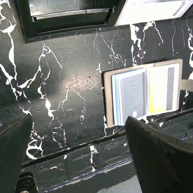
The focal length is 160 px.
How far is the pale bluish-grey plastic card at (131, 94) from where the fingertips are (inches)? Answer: Estimated at 6.2 in.
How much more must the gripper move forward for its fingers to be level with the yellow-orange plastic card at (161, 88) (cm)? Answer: That'd be 12.1 cm.
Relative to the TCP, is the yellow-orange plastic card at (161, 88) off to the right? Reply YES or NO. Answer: YES
